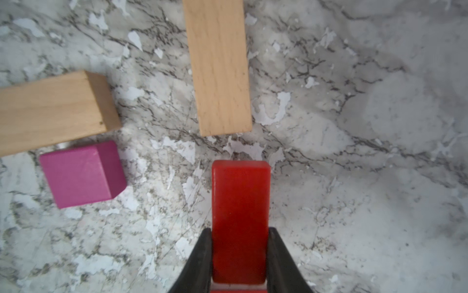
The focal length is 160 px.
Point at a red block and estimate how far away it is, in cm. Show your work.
Location: (241, 178)
Edges: (212, 221), (267, 222)
Apparent size = sqrt((267 - 212)^2 + (222 - 221)^2) = 55 px
Real size ≈ 2.7 cm
Distance from the camera = focal length * real size / apparent size = 160 * 2.7 / 55 = 7.9 cm
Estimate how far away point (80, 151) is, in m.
0.09
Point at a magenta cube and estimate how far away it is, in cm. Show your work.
Location: (83, 172)
Edges: (78, 147), (88, 203)
Apparent size = sqrt((88 - 78)^2 + (203 - 147)^2) = 57 px
Real size ≈ 2.9 cm
Distance from the camera = focal length * real size / apparent size = 160 * 2.9 / 57 = 8.1 cm
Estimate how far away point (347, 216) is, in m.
0.12
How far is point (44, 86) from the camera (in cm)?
7.9
